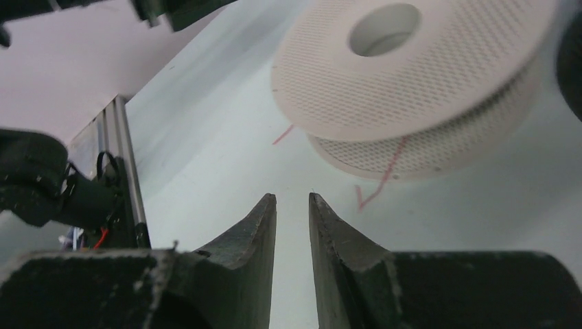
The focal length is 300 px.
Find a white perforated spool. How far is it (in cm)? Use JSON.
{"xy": [356, 97], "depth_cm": 20.3}
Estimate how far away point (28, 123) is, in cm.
56.9
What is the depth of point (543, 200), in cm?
17.9
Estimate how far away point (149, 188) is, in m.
0.39
